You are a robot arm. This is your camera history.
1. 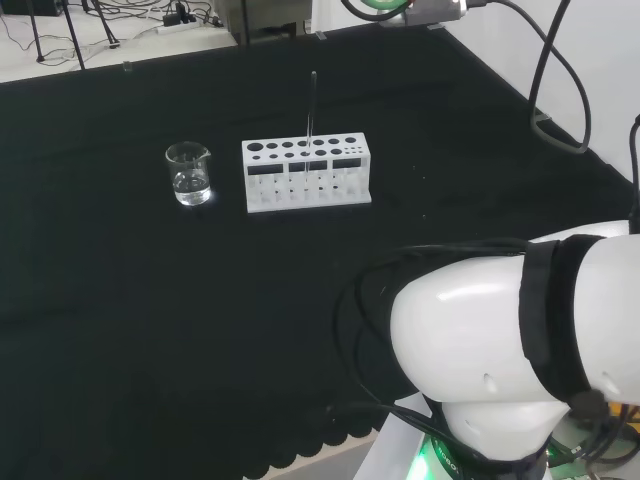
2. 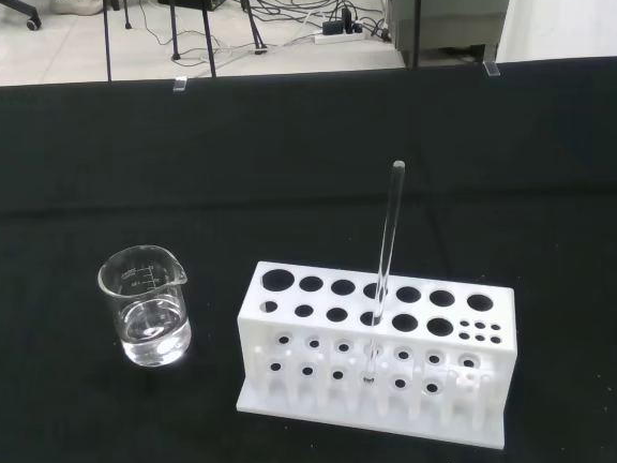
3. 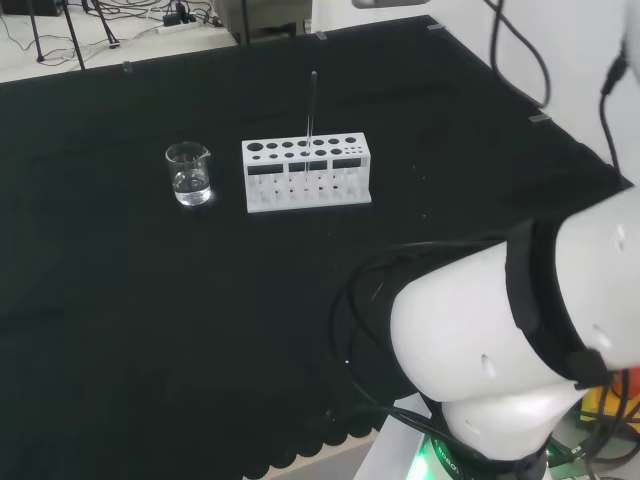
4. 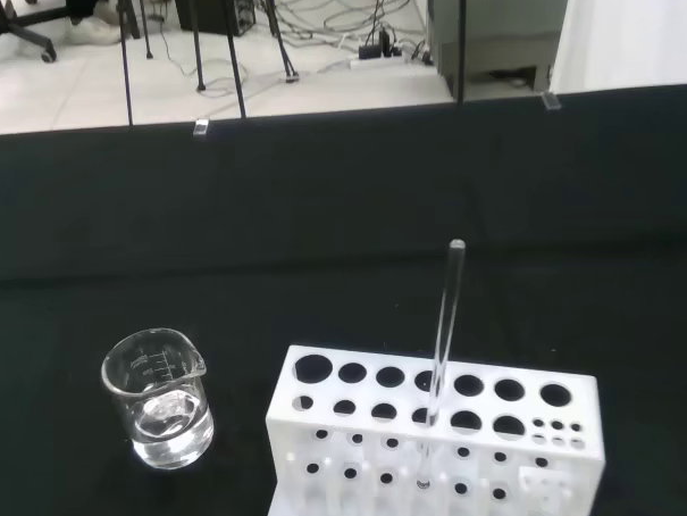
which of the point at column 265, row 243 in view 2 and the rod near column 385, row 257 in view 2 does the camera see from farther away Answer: The point at column 265, row 243 in view 2.
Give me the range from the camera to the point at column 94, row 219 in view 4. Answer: About 0.828m.
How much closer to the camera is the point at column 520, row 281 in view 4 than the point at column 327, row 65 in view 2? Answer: 1.896m.
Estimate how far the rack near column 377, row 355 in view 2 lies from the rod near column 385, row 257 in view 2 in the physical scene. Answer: About 0.111m.
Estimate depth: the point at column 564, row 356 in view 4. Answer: About 0.626m.
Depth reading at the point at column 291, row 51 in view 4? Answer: About 2.854m.
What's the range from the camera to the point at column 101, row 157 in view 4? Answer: About 0.936m.
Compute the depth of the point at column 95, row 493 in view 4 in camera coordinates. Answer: About 0.548m.
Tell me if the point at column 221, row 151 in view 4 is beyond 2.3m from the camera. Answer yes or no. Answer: No.
